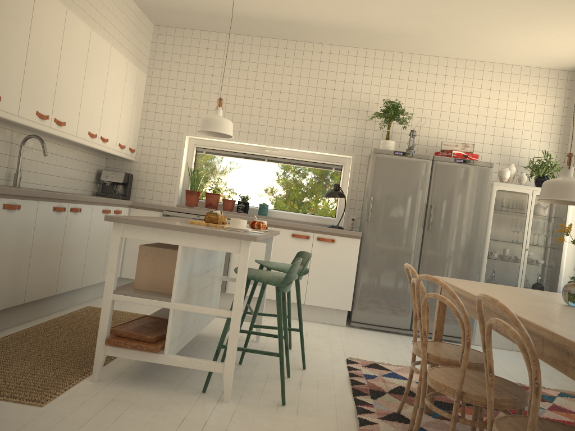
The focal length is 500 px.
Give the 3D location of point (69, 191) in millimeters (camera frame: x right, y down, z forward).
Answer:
(-2115, -196, 4839)

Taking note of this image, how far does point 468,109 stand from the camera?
17.3 ft

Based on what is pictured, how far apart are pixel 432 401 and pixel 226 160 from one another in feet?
11.9

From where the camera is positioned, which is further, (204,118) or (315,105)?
(315,105)

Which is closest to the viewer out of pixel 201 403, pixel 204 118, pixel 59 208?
pixel 201 403

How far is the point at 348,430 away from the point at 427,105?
3.84m

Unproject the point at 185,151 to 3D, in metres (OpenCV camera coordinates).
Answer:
(-1.13, -0.67, 5.51)

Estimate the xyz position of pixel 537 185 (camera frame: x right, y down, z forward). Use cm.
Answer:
(247, -26, 493)

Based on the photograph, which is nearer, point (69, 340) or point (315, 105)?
point (69, 340)

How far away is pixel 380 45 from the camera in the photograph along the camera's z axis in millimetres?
5215

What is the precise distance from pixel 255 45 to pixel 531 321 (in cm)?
460

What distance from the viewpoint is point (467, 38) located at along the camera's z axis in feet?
15.6

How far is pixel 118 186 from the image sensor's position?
5.26m

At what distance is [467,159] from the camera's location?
4.87m

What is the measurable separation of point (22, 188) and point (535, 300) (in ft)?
9.94

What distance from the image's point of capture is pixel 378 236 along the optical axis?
4.81 m

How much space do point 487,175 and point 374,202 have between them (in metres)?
1.10

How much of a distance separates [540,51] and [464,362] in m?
4.08

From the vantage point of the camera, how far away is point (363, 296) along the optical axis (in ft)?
15.8

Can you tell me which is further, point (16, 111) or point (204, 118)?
point (16, 111)

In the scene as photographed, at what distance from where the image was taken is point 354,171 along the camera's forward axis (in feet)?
17.5

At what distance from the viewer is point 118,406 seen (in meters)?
2.32

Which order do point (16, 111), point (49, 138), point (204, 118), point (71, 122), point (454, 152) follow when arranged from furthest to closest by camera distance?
1. point (454, 152)
2. point (49, 138)
3. point (71, 122)
4. point (16, 111)
5. point (204, 118)
